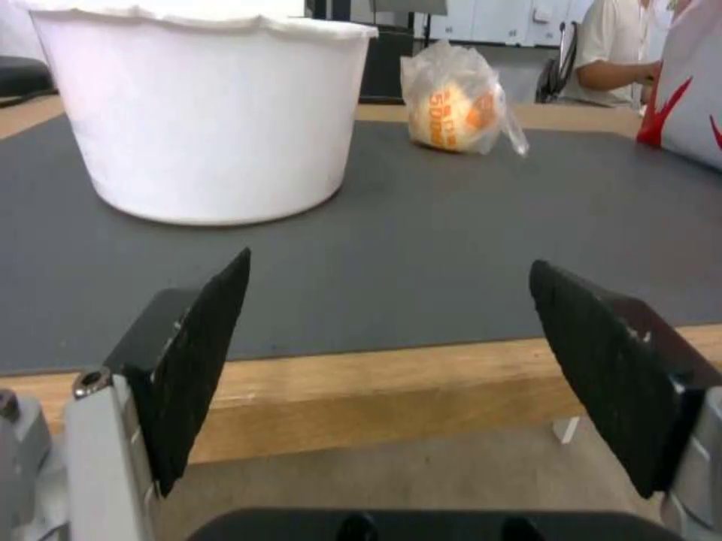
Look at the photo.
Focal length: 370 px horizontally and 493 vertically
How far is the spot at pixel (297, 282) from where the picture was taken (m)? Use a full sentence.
From the lens, the spot at pixel (297, 282) is about 0.202 m away.

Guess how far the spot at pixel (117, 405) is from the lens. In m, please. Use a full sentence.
The range from the camera to the spot at pixel (117, 405) is 0.072 m.

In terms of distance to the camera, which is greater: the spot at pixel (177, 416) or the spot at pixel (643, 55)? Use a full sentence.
Between the spot at pixel (177, 416) and the spot at pixel (643, 55), the greater distance from the camera belongs to the spot at pixel (643, 55).

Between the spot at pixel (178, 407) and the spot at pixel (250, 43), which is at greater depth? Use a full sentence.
Between the spot at pixel (250, 43) and the spot at pixel (178, 407), the one that lies farther from the camera is the spot at pixel (250, 43).

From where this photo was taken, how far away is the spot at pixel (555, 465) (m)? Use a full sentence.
In camera coordinates, the spot at pixel (555, 465) has a depth of 1.126 m.

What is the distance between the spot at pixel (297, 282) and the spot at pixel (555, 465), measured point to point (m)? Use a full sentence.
A string stretched from the spot at pixel (297, 282) to the spot at pixel (555, 465) would measure 1.207 m.

